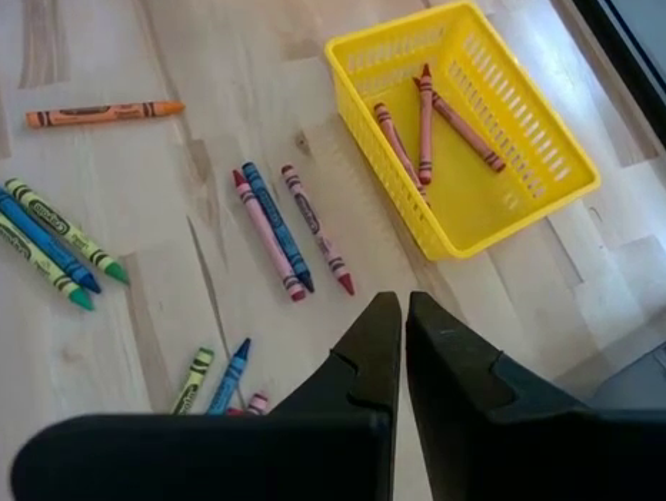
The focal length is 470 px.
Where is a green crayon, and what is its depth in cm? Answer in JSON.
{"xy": [33, 202], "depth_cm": 26.5}
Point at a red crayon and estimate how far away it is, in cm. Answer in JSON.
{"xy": [462, 128], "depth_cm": 32.9}
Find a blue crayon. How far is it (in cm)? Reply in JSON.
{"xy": [5, 202], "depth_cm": 26.1}
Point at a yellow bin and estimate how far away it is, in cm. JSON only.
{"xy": [488, 202], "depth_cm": 31.9}
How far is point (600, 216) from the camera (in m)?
0.34
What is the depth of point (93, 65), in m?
0.31
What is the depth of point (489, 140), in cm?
33.4
